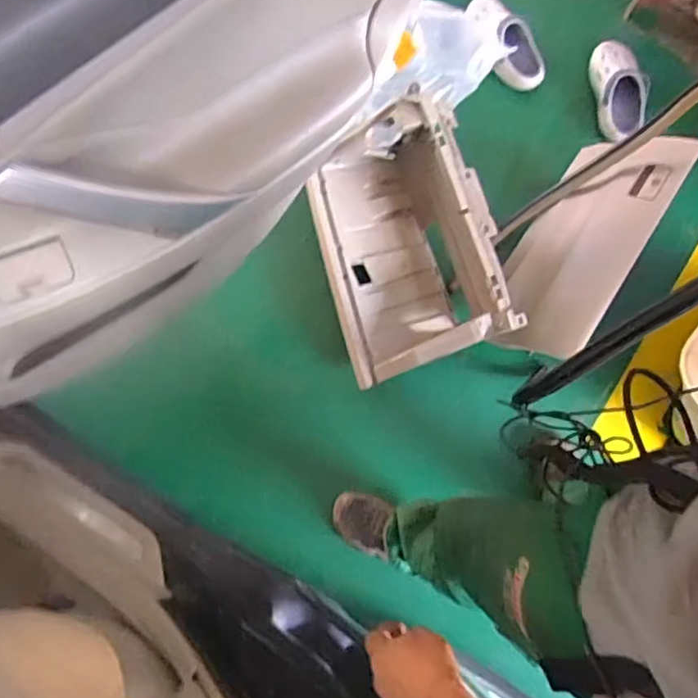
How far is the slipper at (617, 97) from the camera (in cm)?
156.0
